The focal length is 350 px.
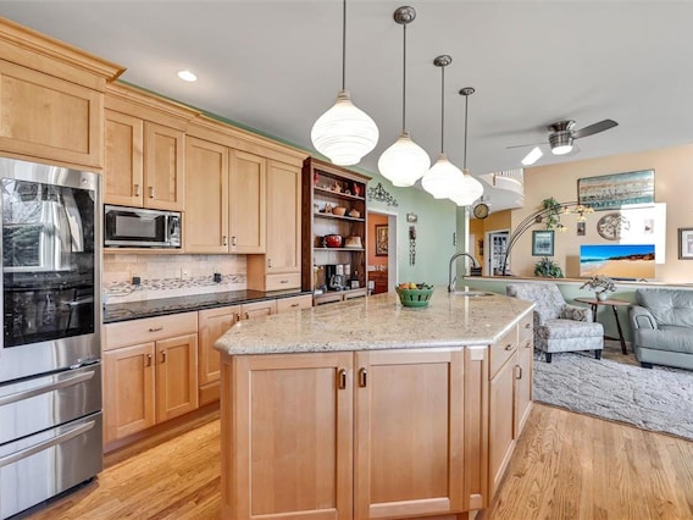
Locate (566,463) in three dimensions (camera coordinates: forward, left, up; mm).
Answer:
(2093, -1334, -1228)

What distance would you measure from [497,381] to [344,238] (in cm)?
325

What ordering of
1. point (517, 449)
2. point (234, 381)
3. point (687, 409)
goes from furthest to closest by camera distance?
point (687, 409) → point (517, 449) → point (234, 381)

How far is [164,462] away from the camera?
7.23ft

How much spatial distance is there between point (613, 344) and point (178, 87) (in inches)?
234

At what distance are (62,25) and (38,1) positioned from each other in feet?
0.65

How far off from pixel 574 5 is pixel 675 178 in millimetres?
7327

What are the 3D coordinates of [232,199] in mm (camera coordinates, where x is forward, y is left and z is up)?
(3223, 1031, 549)

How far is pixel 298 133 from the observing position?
388 centimetres

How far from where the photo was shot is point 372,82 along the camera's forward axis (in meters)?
2.69

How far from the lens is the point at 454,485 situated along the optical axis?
1.54m

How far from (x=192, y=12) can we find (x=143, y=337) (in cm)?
196

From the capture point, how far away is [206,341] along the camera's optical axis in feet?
8.99

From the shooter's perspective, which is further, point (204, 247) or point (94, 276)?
point (204, 247)

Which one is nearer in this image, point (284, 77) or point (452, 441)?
point (452, 441)

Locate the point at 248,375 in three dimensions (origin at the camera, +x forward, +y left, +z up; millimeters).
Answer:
(1429, 394, -465)

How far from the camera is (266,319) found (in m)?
1.92

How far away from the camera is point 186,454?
228 cm

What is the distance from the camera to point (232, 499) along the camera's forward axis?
4.81 ft

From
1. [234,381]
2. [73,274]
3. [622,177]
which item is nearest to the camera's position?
[234,381]

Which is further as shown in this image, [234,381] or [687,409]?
[687,409]

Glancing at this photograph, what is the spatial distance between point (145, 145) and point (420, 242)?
479 cm

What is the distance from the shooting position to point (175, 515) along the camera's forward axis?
1747 mm
